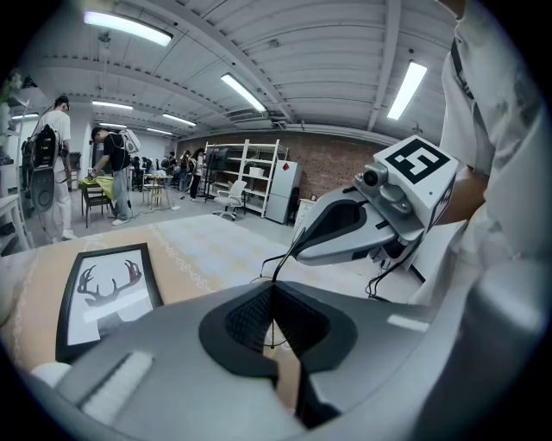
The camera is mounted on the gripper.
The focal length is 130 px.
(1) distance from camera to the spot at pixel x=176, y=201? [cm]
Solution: The spot at pixel x=176, y=201 appears at a camera distance of 306.7 centimeters.
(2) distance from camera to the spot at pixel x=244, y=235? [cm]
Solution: The spot at pixel x=244, y=235 appears at a camera distance of 38.6 centimeters.
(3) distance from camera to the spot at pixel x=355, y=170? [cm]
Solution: The spot at pixel x=355, y=170 appears at a camera distance of 266.8 centimeters.
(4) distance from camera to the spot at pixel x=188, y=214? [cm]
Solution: The spot at pixel x=188, y=214 appears at a camera distance of 244.2 centimeters.
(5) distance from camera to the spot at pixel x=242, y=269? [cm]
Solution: The spot at pixel x=242, y=269 appears at a camera distance of 24.4 centimeters.
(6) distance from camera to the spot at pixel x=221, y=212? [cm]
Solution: The spot at pixel x=221, y=212 appears at a camera distance of 283.6 centimeters.
